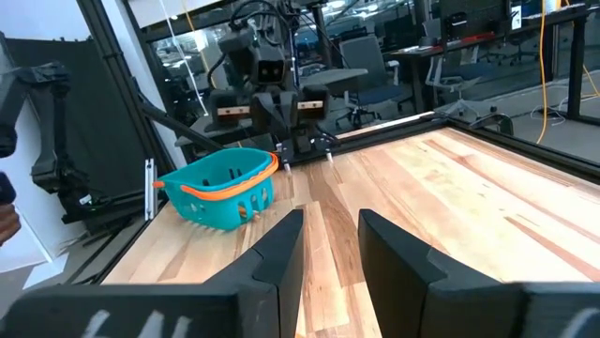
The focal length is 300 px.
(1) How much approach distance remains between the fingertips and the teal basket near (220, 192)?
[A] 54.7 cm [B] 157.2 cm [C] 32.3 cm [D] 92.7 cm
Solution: [C]
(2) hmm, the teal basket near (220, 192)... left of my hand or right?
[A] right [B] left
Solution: [B]
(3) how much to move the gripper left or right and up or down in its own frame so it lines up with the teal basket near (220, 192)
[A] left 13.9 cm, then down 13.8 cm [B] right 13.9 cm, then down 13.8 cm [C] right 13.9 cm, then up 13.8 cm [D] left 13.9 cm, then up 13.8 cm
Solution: [A]
